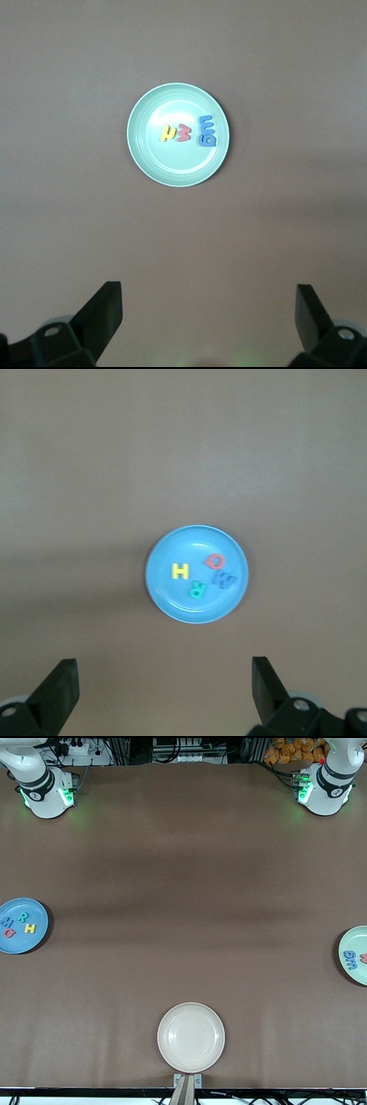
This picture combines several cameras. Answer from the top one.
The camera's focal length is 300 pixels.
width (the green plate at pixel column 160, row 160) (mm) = 200
